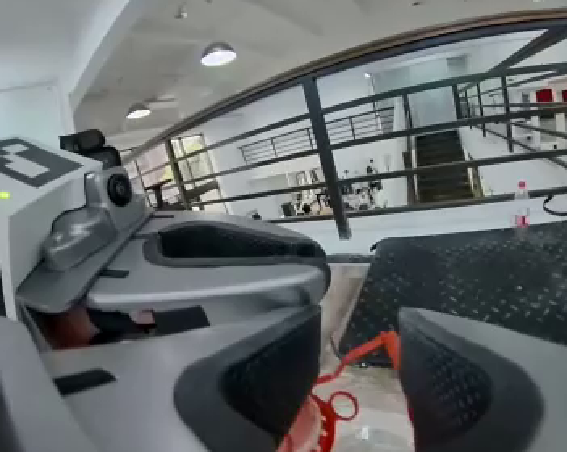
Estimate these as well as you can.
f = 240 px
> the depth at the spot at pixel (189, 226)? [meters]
That's 0.148 m.
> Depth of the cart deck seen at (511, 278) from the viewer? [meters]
Depth: 0.482 m.
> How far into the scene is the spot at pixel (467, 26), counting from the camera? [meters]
That's 0.550 m.
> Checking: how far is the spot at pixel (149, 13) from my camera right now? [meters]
Estimated at 3.113 m.
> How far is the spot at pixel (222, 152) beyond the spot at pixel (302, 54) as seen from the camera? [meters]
Approximately 2.173 m.
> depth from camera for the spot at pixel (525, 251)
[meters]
Roughly 0.535 m from the viewpoint.
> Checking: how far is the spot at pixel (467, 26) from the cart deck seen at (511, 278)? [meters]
approx 0.911 m
